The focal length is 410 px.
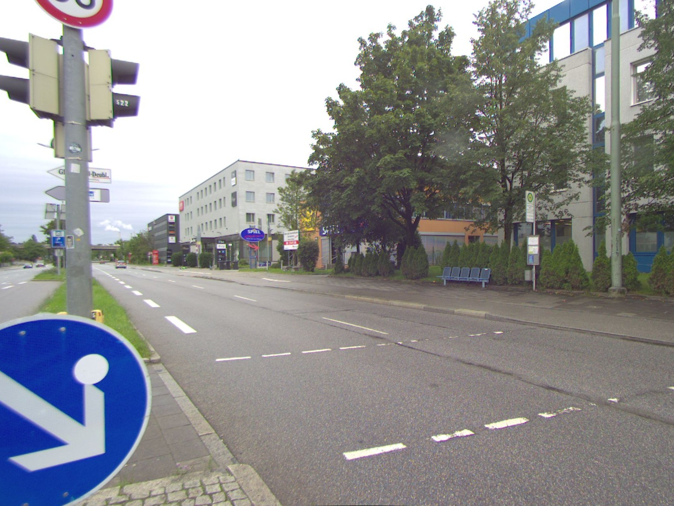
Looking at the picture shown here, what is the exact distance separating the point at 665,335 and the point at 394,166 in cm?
1234

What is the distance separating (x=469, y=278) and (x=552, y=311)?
7.56m

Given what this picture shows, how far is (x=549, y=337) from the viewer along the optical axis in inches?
295

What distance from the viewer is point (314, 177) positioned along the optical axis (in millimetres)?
22456

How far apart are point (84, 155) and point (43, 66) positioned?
283cm

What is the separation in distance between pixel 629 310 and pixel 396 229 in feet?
58.7

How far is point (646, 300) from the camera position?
10.7m

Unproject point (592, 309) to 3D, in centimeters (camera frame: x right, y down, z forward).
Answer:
(657, 139, 1023)

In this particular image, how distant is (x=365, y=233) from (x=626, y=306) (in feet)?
59.4

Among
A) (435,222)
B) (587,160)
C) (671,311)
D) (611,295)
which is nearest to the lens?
(671,311)

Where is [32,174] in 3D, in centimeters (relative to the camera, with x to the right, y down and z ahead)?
(-101, -25, 146)

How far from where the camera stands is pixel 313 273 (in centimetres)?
2861

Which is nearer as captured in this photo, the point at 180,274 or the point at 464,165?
the point at 180,274

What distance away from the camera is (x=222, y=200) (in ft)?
228

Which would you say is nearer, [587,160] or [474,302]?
[474,302]

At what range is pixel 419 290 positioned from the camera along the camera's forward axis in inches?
640

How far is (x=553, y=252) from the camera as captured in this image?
14.4 metres

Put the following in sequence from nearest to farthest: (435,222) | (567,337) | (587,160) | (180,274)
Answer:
(180,274) → (567,337) → (587,160) → (435,222)

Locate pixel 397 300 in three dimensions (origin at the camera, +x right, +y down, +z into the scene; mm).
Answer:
(2097, 1553, 14088)

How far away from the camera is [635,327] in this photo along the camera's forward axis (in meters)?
8.09

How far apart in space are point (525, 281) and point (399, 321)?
786 centimetres

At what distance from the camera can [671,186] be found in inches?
459

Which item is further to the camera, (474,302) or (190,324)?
(474,302)
